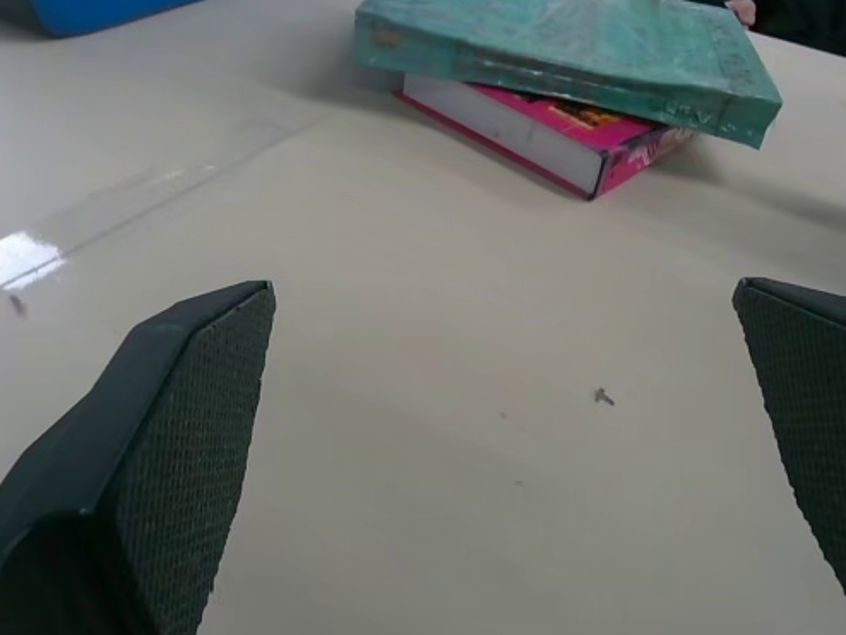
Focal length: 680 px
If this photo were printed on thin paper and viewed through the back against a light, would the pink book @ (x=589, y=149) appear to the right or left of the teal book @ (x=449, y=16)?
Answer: left
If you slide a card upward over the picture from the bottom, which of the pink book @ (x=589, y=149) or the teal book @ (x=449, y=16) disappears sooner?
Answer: the pink book
